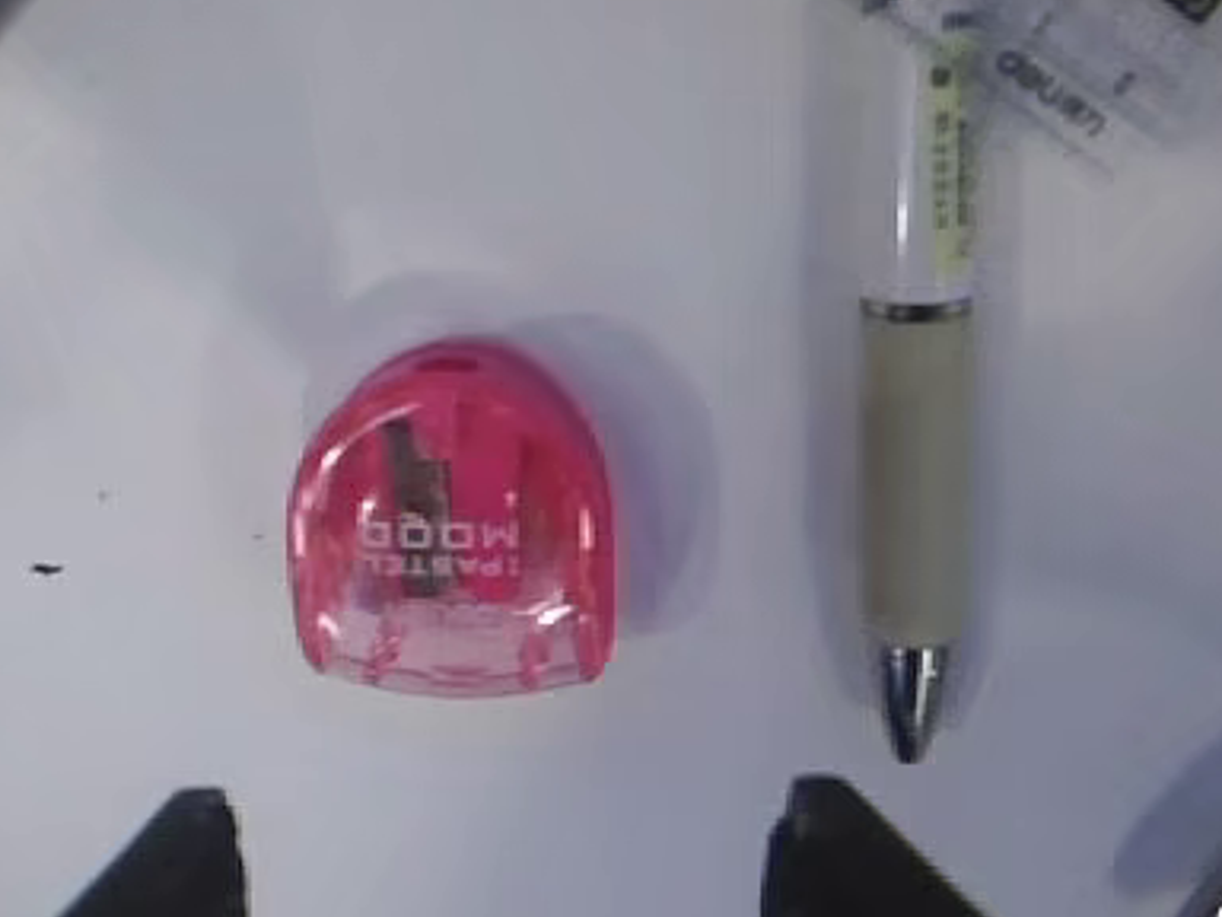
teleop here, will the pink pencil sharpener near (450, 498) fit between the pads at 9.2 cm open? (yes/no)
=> yes
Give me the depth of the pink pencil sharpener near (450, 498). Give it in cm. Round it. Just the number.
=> 17
